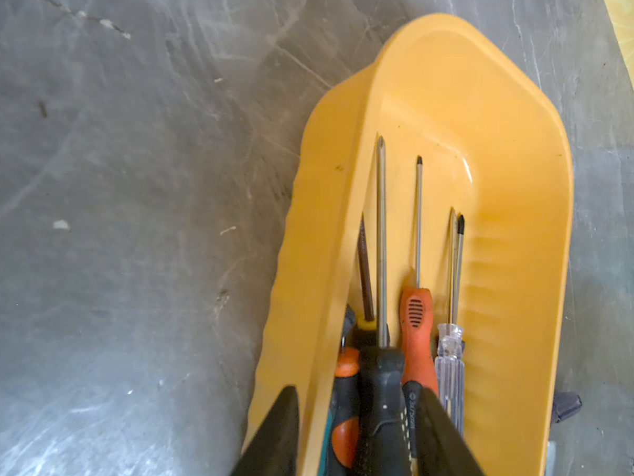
Operator: Please report the distance between the fingertips and the orange-handled screwdriver seen at [417, 299].
A: 0.19 m
B: 0.07 m
C: 0.12 m
Robot: C
